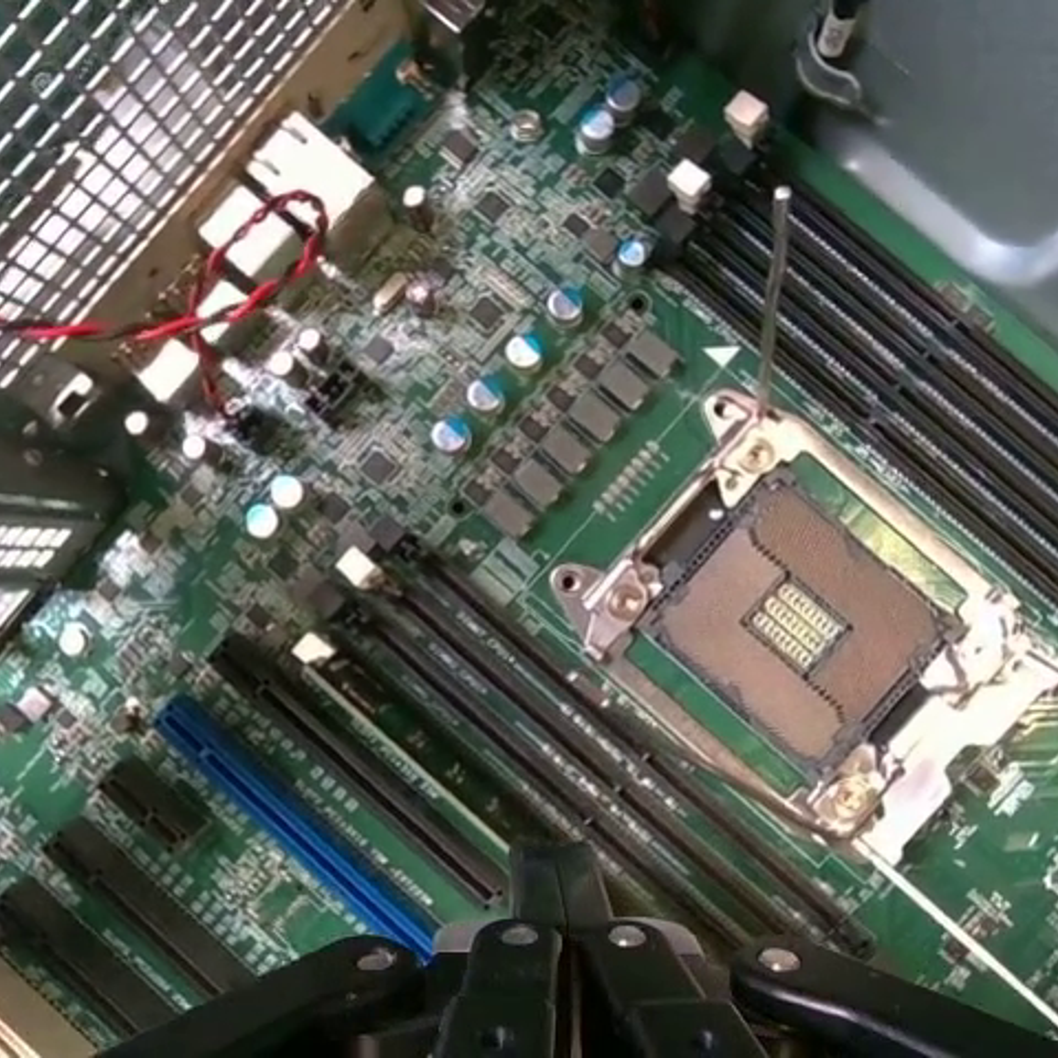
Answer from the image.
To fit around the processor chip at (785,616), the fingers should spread 2.3 inches.
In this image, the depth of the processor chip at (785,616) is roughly 8.2 inches.
